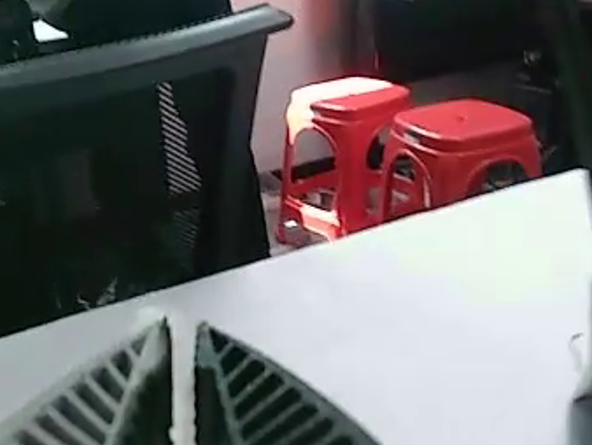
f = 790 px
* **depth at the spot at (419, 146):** 160.5 centimetres
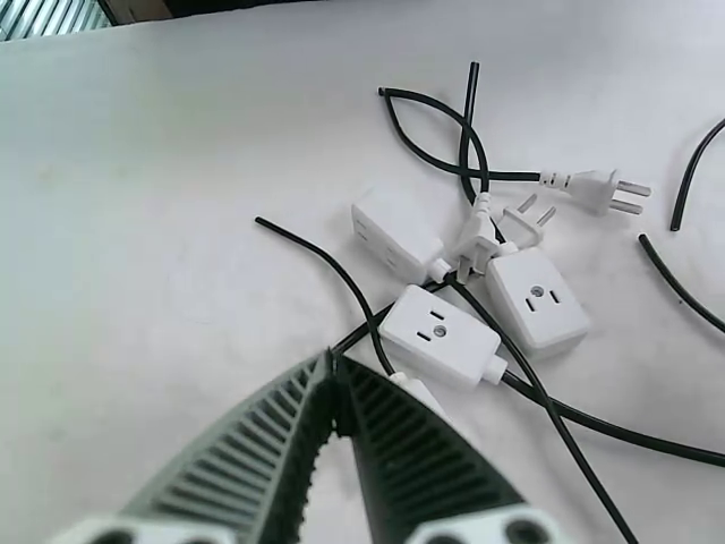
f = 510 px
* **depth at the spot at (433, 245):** 22.4 centimetres
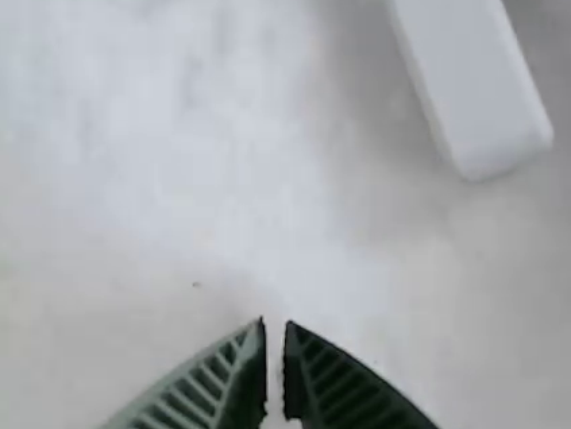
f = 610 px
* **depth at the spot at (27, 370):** 14.8 centimetres
